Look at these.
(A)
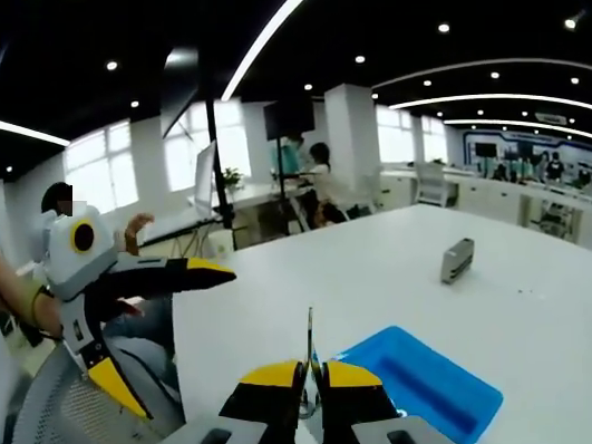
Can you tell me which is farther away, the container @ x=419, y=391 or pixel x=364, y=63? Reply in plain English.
Comparing the container @ x=419, y=391 with pixel x=364, y=63, the object at greater depth is pixel x=364, y=63.
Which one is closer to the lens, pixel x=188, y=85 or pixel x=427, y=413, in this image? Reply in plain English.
In the comparison between pixel x=188, y=85 and pixel x=427, y=413, the closer to the camera is pixel x=427, y=413.
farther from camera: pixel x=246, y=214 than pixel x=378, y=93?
No.
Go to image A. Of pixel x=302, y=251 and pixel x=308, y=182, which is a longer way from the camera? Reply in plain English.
Between pixel x=302, y=251 and pixel x=308, y=182, the more distant from the lens is pixel x=308, y=182.
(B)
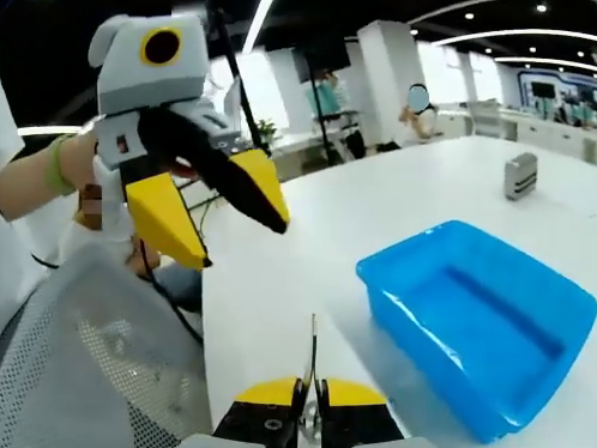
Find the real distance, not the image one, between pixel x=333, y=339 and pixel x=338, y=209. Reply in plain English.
From pixel x=333, y=339 to pixel x=338, y=209 it is 0.9ft.
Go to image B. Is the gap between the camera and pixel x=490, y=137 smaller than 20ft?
Yes.
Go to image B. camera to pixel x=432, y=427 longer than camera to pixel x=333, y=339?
No.
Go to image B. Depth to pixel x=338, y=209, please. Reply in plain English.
Looking through the camera, pixel x=338, y=209 is about 1.5ft away.
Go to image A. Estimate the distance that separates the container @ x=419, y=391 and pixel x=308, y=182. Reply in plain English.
The estimated distance from pixel x=308, y=182 to the container @ x=419, y=391 is 7.5ft.
